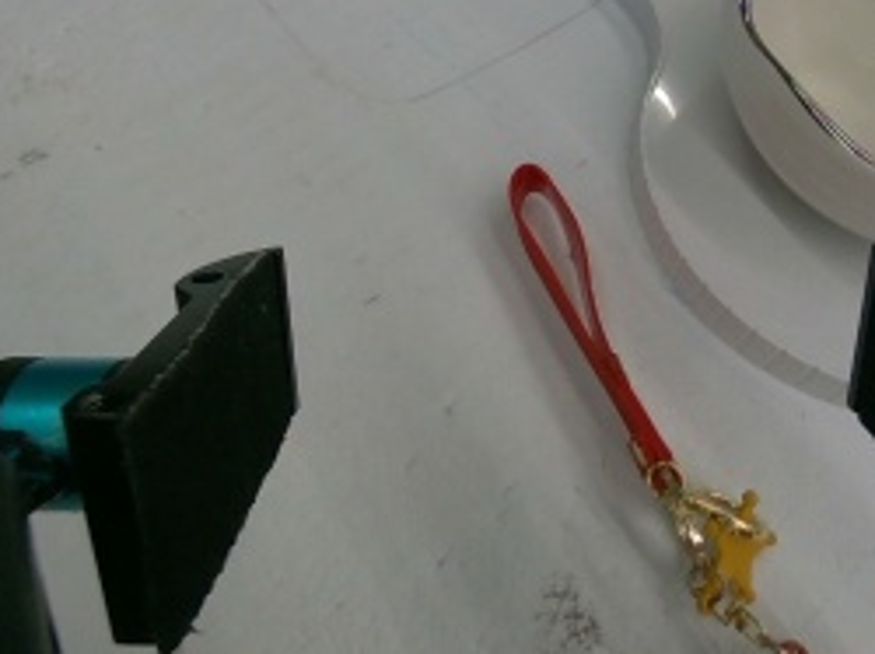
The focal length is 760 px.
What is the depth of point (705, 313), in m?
0.24
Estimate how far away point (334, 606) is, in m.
0.19
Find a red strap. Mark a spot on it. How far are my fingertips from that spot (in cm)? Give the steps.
Where the fingertips would meet: pixel (553, 306), depth ~ 11.2 cm
Red strap: pixel (533, 183), depth ~ 25.0 cm
Forward = object depth - fingertip depth = 25.0 - 11.2 = 13.8 cm
Right of the fingertips ~ 0.5 cm
Down from the fingertips ~ -3.2 cm
Distance = sqrt(forward**2 + right**2 + down**2) = sqrt(13.8**2 + 0.5**2 + (-3.2)**2) = 14.2 cm
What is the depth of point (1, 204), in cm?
24.2
